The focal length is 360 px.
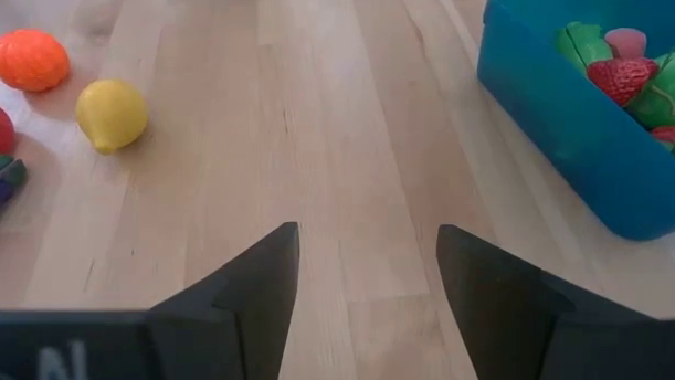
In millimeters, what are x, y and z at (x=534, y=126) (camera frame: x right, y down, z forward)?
(135, -44, 246)

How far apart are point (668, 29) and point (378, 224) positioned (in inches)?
9.88

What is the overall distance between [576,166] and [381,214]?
125 mm

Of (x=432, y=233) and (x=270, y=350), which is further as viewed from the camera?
(x=432, y=233)

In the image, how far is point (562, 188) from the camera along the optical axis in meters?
0.235

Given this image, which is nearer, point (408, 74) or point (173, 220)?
point (173, 220)

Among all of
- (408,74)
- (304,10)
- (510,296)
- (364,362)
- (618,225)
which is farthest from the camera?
(304,10)

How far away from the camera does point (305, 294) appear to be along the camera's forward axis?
20.5cm

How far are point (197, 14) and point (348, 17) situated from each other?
15.1 cm

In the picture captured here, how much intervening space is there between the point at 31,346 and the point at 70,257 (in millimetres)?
234

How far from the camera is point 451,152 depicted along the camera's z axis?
25.3 cm

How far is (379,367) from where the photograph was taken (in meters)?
0.184

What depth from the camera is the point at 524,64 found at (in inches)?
9.15

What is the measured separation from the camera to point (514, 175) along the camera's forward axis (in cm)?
24.1

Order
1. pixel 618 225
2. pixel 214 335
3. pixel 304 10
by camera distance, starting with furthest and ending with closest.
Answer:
pixel 304 10
pixel 618 225
pixel 214 335

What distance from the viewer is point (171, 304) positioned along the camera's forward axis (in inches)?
2.42

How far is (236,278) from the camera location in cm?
7.0

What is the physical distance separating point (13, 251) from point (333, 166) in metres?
0.212

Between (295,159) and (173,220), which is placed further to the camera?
(295,159)

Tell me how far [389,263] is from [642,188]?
5.45 inches

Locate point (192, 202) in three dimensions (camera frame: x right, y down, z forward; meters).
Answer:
(-0.097, 0.008, 0.239)

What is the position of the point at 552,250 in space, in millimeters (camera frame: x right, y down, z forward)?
(128, 36, 213)

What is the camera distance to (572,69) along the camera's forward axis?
198mm
